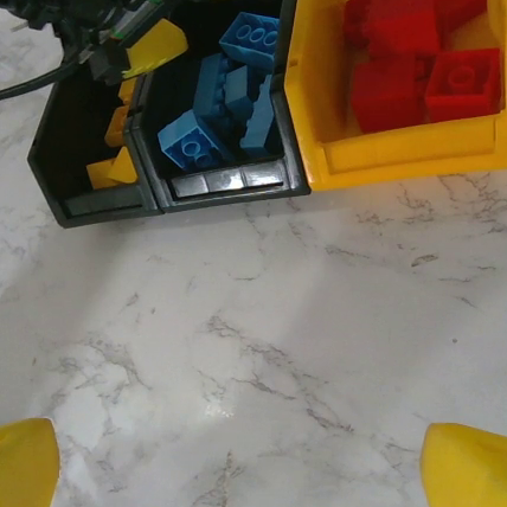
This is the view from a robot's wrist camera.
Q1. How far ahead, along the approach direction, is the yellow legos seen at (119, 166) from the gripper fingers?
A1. around 0.329 m

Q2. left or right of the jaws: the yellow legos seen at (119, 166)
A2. left

